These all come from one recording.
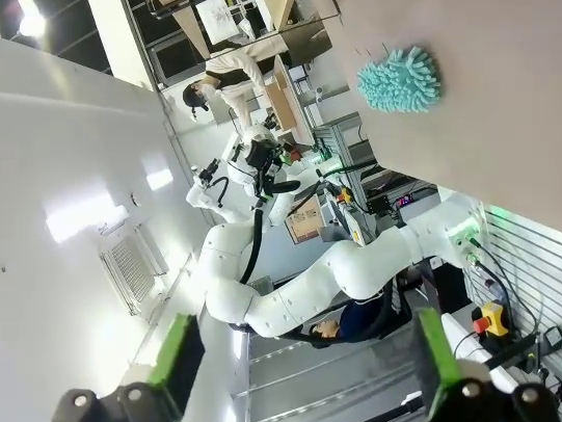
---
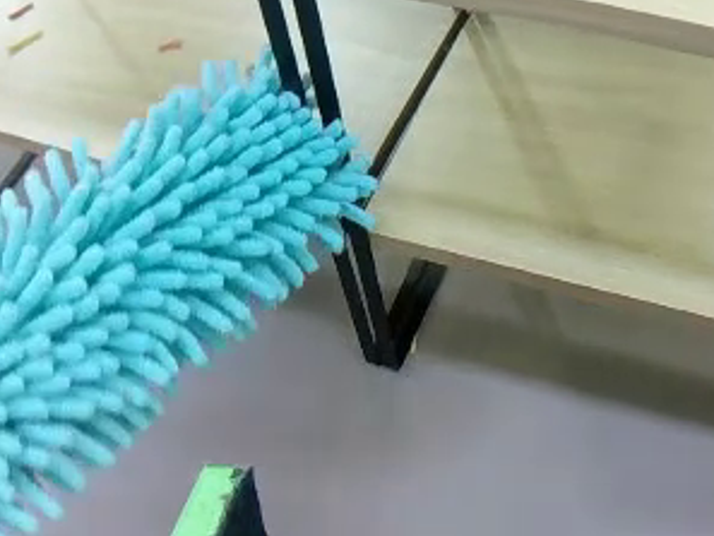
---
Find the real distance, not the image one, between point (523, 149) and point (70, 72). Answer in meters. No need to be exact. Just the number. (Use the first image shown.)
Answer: 3.8
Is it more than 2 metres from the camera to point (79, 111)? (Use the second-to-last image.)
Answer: yes
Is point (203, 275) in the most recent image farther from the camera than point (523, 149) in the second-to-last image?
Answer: no
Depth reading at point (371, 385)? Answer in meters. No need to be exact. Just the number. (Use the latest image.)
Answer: 0.6
